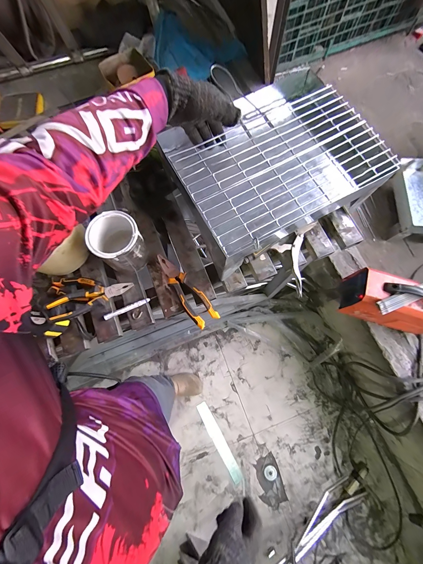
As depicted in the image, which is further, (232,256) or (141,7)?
(141,7)

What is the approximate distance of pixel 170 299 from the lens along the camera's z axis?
54.0cm

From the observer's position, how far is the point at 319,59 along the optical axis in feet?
4.705

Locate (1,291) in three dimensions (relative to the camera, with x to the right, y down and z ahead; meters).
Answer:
(-0.178, 0.008, 0.199)

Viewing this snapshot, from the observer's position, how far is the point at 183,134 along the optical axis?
1.635 feet

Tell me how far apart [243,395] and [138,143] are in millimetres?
1260

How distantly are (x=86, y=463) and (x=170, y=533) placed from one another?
1.280 meters

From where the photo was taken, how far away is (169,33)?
26.38 inches

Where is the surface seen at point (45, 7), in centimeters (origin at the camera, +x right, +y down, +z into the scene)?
(-44.9, -74.2, 63.8)

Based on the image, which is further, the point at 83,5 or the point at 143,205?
the point at 83,5

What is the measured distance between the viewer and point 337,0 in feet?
3.930

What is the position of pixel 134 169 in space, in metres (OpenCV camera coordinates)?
(-0.201, -0.295, 0.618)

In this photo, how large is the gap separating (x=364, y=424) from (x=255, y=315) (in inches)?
30.27

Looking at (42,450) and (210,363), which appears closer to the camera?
(42,450)

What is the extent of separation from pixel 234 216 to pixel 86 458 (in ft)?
1.278

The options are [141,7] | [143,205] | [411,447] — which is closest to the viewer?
[143,205]

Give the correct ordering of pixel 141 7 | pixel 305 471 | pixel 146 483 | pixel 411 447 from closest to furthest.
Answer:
pixel 146 483, pixel 141 7, pixel 411 447, pixel 305 471

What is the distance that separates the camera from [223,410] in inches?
48.99

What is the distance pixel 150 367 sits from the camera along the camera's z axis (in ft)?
4.291

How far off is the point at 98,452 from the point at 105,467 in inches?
0.71

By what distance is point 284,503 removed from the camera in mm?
1138

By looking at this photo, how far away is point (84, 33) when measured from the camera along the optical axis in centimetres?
71.5

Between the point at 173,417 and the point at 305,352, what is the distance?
30.78 inches
